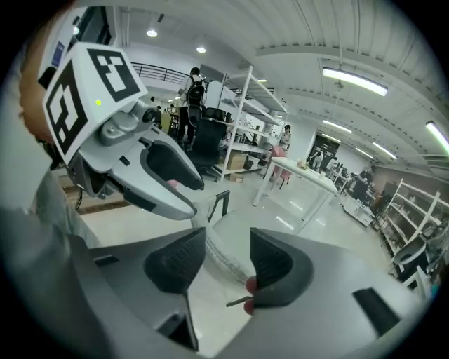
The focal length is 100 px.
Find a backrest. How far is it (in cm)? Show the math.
Location: (209, 131)
Endpoints: (195, 134), (219, 140)
Apparent span = sqrt((219 - 195)**2 + (140 - 134)**2) = 25 px
Real span ~ 42.0 cm
Distance from the camera = focal length * real span / apparent span = 100 * 42.0 / 25 = 168.0 cm
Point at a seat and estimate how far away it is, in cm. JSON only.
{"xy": [205, 153], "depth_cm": 174.5}
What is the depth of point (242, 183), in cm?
207.2
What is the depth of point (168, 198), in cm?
9.3
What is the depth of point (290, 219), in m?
1.41
